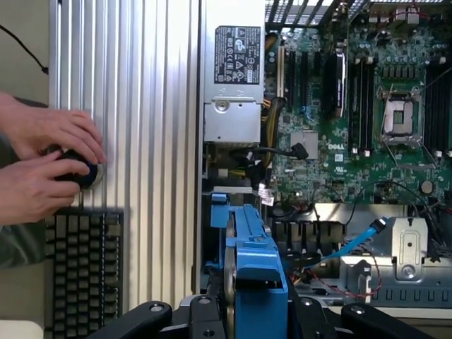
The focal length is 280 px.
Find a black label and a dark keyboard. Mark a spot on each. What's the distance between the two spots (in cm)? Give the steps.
Black label: pixel (237, 44), depth ~ 30.6 cm
Dark keyboard: pixel (83, 240), depth ~ 44.8 cm
Difference across the image ~ 35.1 cm
Depth difference = 44.8 - 30.6 = 14.2 cm
Distance = sqrt(difference across the image**2 + depth difference**2) = sqrt(35.1**2 + 14.2**2) = 37.9 cm
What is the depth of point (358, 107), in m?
0.435
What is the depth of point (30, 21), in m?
0.609
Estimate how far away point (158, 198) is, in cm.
48.4
